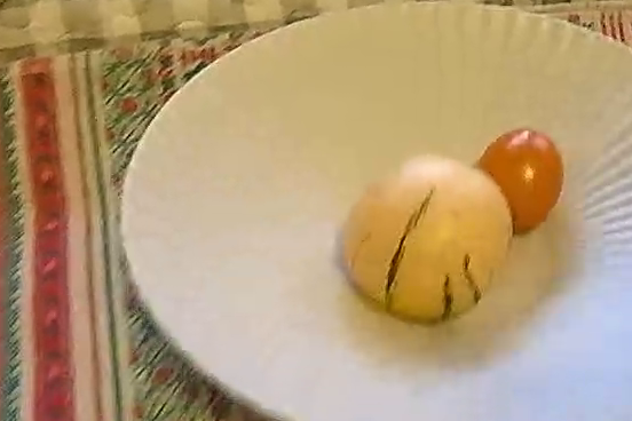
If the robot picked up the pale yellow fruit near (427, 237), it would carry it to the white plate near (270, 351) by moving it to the left in the frame.
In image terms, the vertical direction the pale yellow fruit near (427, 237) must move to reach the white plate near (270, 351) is down.
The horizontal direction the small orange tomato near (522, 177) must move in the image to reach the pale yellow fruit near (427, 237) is left.
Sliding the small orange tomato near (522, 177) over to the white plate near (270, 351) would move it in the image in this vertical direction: down.
